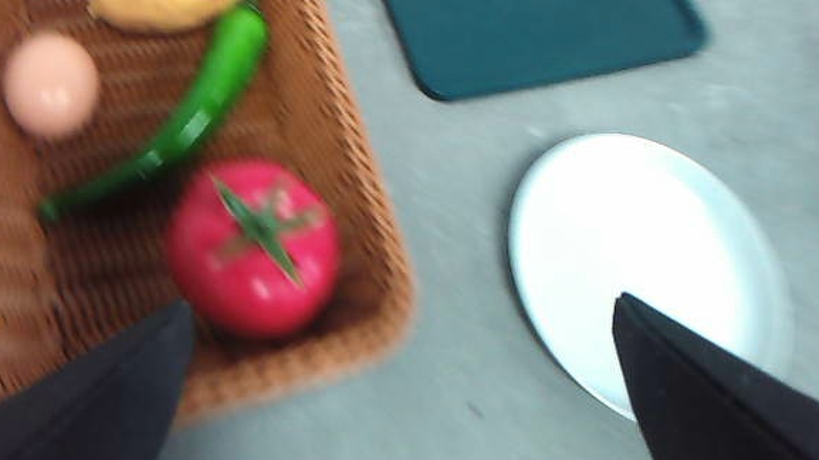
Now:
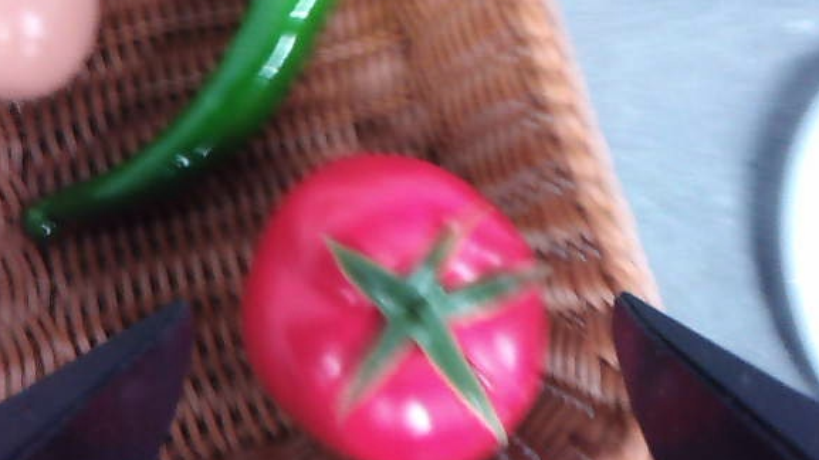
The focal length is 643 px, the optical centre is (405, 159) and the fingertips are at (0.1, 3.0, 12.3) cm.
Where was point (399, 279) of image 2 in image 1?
[252, 210]
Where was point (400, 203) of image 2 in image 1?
[257, 177]
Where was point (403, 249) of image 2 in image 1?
[255, 197]
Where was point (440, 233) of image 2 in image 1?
[276, 192]
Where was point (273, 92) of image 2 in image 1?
[196, 142]
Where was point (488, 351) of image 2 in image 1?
[301, 255]
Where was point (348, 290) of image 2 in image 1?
[224, 212]
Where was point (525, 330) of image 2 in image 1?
[322, 248]
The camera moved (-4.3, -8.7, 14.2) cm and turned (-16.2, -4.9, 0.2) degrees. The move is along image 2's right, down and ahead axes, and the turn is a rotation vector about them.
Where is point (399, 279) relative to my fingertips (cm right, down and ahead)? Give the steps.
In image 1: (252, 210)
Lens distortion: small
Corrected for the turn = (252, 210) rotated by (16.2, 4.9, -0.2) degrees = (307, 27)
Parallax in y = 27 - 279 = -252 px
Pixels from centre = 27 - 159 = -132 px
Depth = (focal length * move down - pixels from centre * move ahead) / parallax = (643 * (-8.7) - (-132) * 14.2) / (-252) = (-5594.1 - (-1874.4)) / (-252) = -3719.7 / (-252) = 14.8 cm
Right of the camera = (x - centre x) * depth / focal length = (399 - 405) * 14.8 / 643 = -0.1 cm
Down from the camera = (y - centre y) * depth / focal length = (279 - 159) * 14.8 / 643 = 2.8 cm
Offset = (right, down, depth) - fingertips = (-0.1, 2.8, 14.8) - (0.1, 3.0, 12.3) = (-0.2, -0.2, 2.5) cm
Between the fingers? no
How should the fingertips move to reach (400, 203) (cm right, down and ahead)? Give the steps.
In image 1: (257, 177)
Lens distortion: small
Corrected for the turn = (257, 177) rotated by (16.2, 4.9, -0.2) degrees = (310, -7)
Parallax in y = -7 - 203 = -210 px
Pixels from centre = -7 - 159 = -166 px
Depth = (focal length * move down - pixels from centre * move ahead) / parallax = (643 * (-8.7) - (-166) * 14.2) / (-210) = (-5594.1 - (-2357.2)) / (-210) = -3236.9 / (-210) = 15.4 cm
Right of the camera = (x - centre x) * depth / focal length = (400 - 405) * 15.4 / 643 = -0.1 cm
Down from the camera = (y - centre y) * depth / focal length = (203 - 159) * 15.4 / 643 = 1.1 cm
Offset = (right, down, depth) - fingertips = (-0.1, 1.1, 15.4) - (0.1, 3.0, 12.3) = (-0.2, -1.9, 3.1) cm
Between the fingers? no
